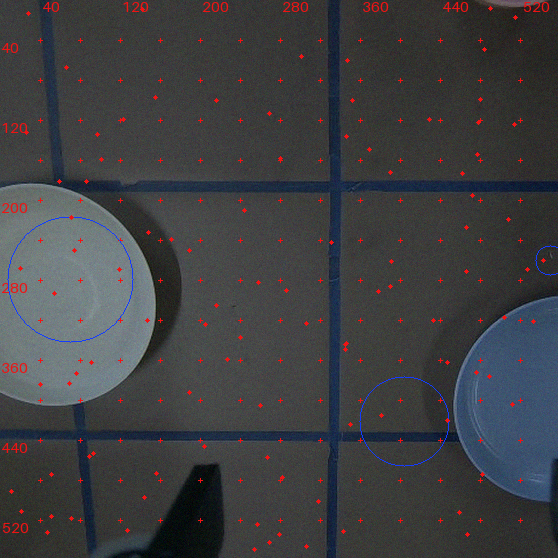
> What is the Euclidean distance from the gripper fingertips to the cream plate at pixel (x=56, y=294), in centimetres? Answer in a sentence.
The gap from the gripper tips to the cream plate at pixel (x=56, y=294) is around 43.7 cm.
